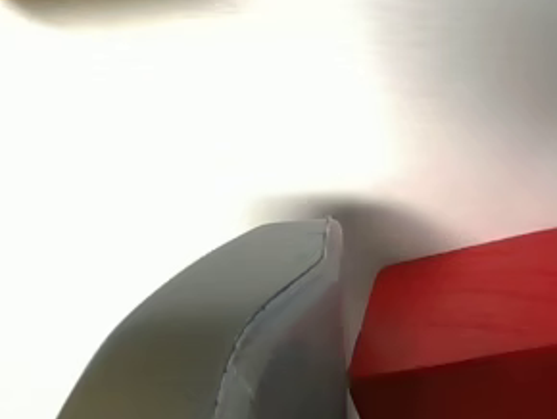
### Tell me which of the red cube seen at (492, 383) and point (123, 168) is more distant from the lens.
Point (123, 168).

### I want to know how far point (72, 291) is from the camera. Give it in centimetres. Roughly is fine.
18cm.

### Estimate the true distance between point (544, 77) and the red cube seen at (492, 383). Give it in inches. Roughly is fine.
2in.

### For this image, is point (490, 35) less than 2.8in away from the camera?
No.

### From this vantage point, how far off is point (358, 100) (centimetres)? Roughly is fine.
14cm.

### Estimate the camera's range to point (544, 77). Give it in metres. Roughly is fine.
0.13m.

